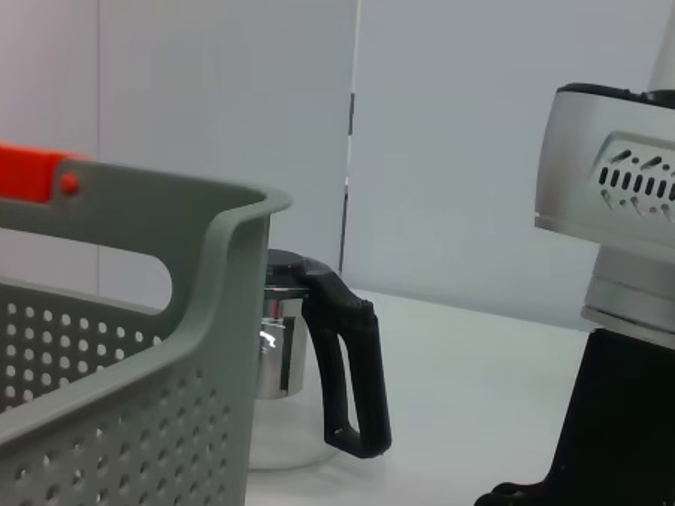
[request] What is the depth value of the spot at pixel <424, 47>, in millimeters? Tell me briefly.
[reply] The spot at pixel <424, 47> is at a depth of 889 mm.
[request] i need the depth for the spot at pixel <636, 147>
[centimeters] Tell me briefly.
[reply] Seen from the camera, the spot at pixel <636, 147> lies at a depth of 27.9 cm.
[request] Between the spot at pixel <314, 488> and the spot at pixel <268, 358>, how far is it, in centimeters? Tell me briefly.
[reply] The spot at pixel <268, 358> and the spot at pixel <314, 488> are 8.1 cm apart.
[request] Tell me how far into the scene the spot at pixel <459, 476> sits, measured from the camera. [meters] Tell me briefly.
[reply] Measured from the camera, the spot at pixel <459, 476> is 0.557 m away.
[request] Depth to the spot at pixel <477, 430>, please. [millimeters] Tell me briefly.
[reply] The spot at pixel <477, 430> sits 628 mm from the camera.
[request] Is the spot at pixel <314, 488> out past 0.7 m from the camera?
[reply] no
